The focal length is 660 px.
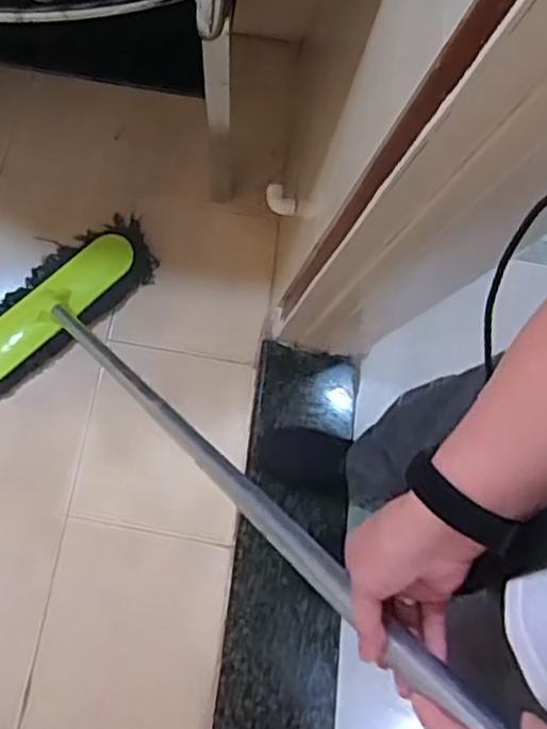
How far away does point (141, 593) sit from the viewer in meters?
1.236

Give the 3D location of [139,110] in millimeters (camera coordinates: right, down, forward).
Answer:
(-277, -530, 1253)

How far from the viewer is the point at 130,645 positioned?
122.2cm

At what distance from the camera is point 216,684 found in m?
1.236

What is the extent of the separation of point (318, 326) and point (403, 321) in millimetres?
136

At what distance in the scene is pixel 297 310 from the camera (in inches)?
40.30

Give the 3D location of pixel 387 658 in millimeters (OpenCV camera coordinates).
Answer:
(71, 178, 530)

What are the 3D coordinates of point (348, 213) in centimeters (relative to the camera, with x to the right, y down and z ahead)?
(7.9, -16.7, 69.2)

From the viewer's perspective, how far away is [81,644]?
47.41 inches

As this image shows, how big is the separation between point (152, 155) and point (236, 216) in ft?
0.718

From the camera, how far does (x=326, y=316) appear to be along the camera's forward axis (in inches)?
42.29

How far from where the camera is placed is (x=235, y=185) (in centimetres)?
135.0

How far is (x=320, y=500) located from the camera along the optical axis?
50.37 inches

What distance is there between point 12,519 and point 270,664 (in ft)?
1.573

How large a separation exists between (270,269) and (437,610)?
922mm

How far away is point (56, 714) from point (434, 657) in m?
0.868

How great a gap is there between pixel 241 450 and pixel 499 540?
33.09 inches

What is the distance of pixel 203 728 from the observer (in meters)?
1.213
